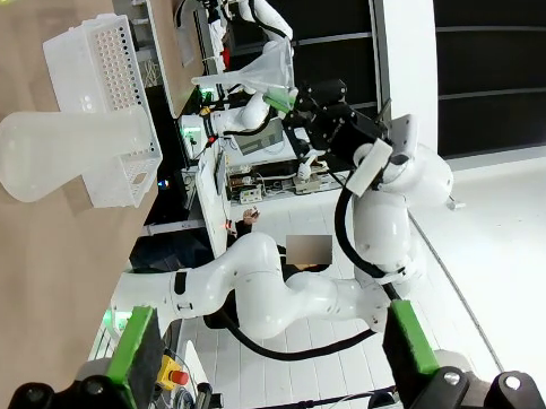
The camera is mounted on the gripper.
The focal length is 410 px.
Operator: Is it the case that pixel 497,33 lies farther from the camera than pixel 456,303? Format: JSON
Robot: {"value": true}
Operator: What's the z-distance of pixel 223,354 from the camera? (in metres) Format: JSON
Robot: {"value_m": 3.14}
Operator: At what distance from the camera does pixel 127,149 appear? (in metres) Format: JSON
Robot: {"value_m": 0.39}
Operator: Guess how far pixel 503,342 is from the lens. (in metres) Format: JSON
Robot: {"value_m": 2.72}
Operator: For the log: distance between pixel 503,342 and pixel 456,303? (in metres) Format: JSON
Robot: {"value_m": 0.60}
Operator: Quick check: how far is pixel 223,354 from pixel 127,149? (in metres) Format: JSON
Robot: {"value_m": 3.04}
